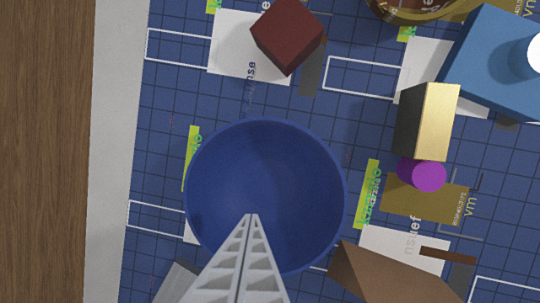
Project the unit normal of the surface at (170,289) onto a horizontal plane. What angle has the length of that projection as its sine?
0 degrees
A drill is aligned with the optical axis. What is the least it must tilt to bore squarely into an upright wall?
82 degrees
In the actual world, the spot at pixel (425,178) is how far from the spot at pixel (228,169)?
17.2 centimeters
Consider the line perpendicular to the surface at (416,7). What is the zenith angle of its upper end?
0 degrees
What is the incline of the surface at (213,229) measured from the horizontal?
71 degrees
